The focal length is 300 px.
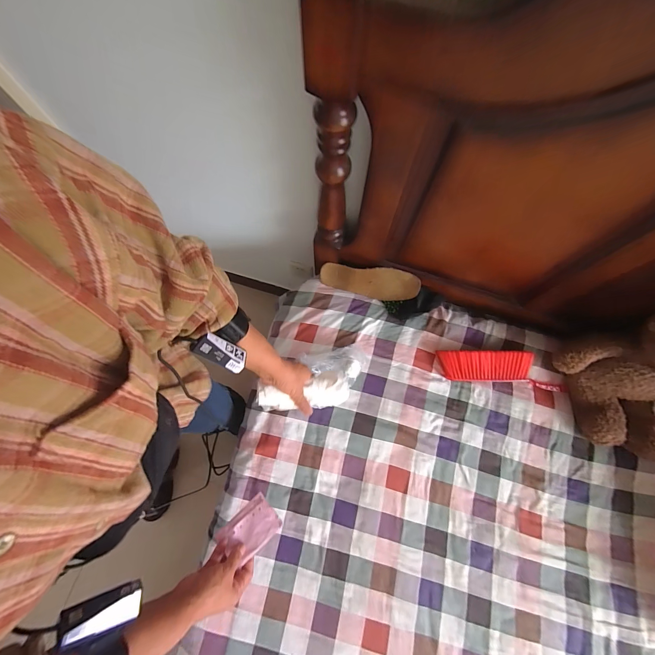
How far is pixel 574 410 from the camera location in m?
0.712

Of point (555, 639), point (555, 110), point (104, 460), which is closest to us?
point (104, 460)

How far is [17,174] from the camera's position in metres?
0.158

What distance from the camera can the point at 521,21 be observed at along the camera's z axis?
29.1 centimetres

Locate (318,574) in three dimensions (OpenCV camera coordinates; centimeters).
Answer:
(-1.9, 51.9, 62.7)

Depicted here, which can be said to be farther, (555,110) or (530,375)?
(530,375)

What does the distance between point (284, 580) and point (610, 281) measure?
0.880m

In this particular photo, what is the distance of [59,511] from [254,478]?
519 mm

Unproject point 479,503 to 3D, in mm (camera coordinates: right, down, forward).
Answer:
(340, 394, 668)

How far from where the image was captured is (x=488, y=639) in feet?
1.951

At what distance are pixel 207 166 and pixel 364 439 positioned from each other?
0.781m

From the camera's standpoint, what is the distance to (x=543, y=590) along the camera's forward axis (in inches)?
24.22

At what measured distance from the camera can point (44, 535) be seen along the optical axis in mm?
202

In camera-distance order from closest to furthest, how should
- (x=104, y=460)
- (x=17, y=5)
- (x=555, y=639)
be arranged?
(x=104, y=460) → (x=17, y=5) → (x=555, y=639)

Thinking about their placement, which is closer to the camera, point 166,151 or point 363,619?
point 363,619

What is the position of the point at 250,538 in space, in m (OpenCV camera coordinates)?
(-0.126, 0.346, 0.488)

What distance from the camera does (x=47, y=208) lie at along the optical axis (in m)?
0.174

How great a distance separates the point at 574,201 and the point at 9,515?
2.292ft

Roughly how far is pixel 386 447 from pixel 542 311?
0.486 metres

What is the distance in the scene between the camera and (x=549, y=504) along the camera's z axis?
66.3 cm

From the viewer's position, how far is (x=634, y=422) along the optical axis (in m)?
0.659

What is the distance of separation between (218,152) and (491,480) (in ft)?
3.278

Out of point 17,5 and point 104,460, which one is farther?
point 17,5
